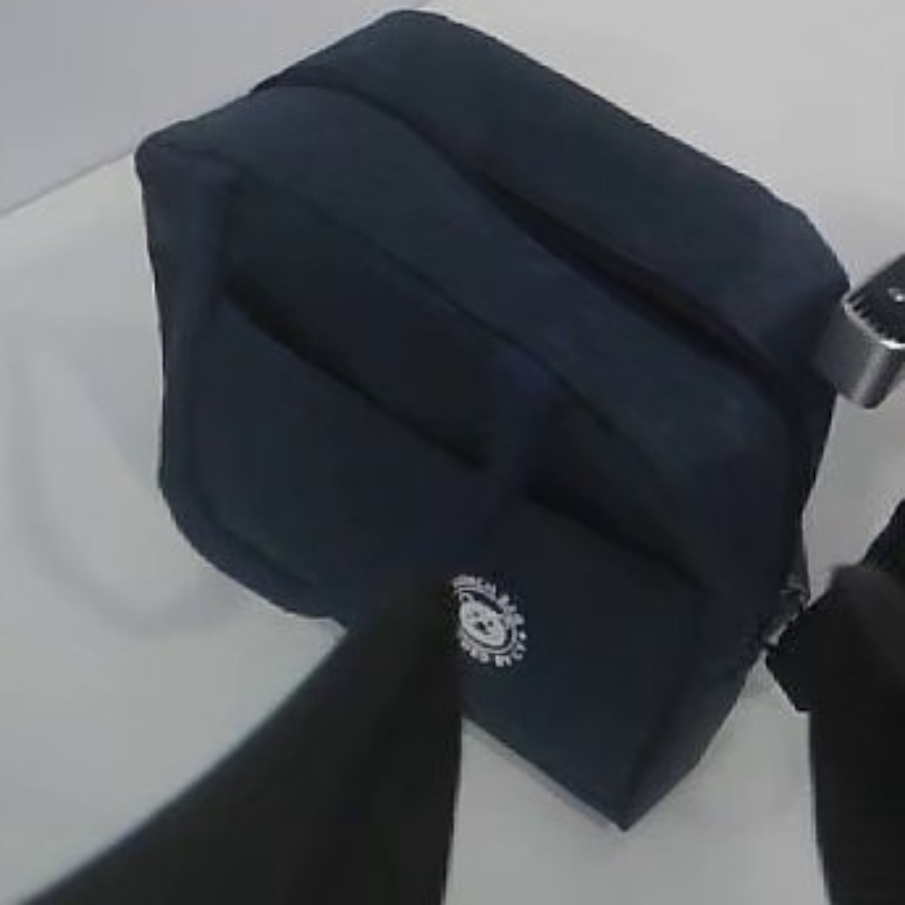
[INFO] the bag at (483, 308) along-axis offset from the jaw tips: 20.7 centimeters
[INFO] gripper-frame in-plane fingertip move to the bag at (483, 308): Left: 3.7 centimeters, down: 3.9 centimeters
